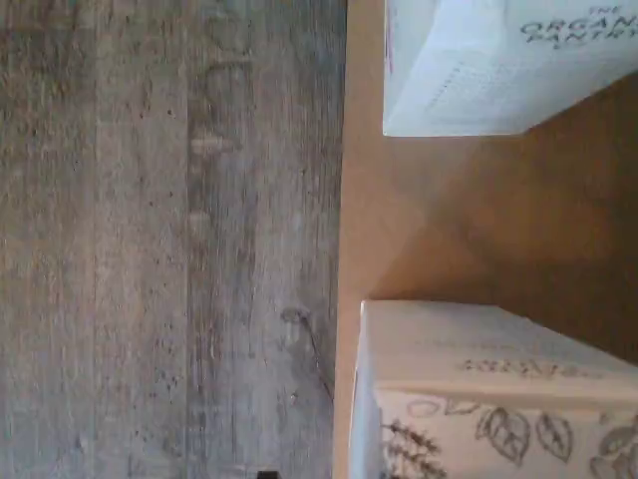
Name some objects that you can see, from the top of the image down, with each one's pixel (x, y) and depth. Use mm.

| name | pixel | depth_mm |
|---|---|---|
| white cardboard box | [453, 67] | 164 |
| white cardboard box | [451, 390] | 111 |

